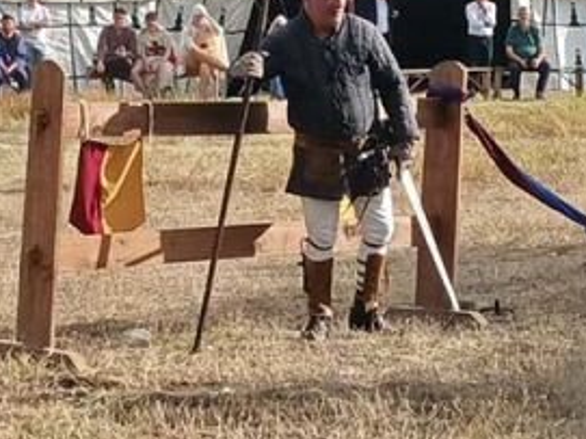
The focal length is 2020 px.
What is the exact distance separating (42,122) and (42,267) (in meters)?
0.63

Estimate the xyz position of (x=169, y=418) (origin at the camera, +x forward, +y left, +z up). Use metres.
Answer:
(7.64, 0.46, -0.74)

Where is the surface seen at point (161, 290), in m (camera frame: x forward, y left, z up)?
(10.91, 0.70, -0.38)

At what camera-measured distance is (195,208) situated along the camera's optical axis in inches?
599

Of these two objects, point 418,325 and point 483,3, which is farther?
point 483,3

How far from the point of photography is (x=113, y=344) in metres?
9.30

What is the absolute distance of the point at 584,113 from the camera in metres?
21.3

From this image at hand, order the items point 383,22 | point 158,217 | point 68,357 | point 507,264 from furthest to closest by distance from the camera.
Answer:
point 383,22, point 158,217, point 507,264, point 68,357

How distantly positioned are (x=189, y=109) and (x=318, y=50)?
638 millimetres

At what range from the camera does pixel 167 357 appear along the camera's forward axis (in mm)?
8902

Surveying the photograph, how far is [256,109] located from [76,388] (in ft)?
5.35

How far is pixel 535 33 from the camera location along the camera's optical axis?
2794cm

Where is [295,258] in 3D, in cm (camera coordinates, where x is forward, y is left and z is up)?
(1226, -1, -23)

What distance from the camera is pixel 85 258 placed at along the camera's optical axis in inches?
353

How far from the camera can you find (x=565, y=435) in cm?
724

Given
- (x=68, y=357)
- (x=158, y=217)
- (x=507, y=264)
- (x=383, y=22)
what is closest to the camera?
(x=68, y=357)

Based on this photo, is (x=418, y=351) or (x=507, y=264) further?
(x=507, y=264)

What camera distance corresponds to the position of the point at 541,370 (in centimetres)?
846

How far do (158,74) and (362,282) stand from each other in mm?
17154

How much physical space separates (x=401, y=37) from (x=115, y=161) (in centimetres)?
2339

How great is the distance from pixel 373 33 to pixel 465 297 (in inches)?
76.9

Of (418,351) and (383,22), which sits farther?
(383,22)

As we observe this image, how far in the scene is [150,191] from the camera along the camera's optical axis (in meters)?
16.3
